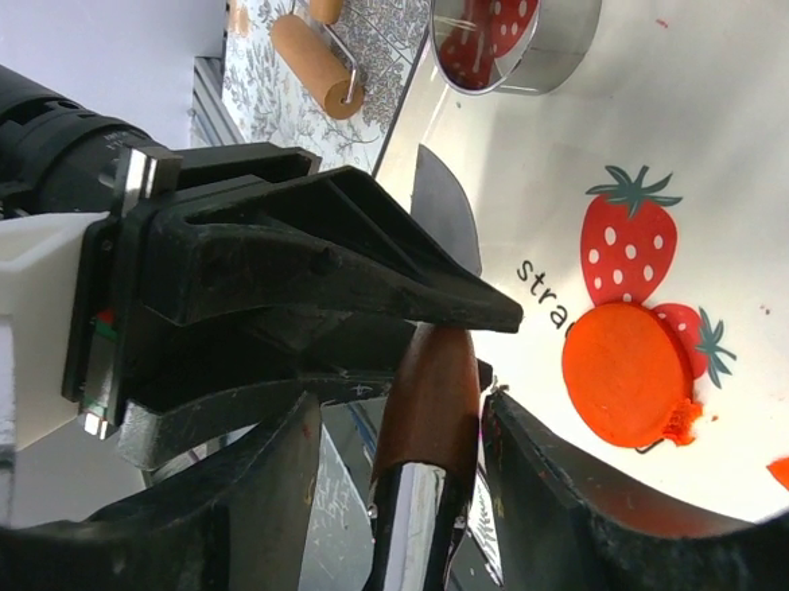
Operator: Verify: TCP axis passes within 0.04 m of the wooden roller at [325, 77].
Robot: No
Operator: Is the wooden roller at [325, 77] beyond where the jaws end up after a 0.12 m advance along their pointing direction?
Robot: Yes
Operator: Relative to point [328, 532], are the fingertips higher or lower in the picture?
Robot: Higher
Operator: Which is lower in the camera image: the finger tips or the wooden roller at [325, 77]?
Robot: The finger tips
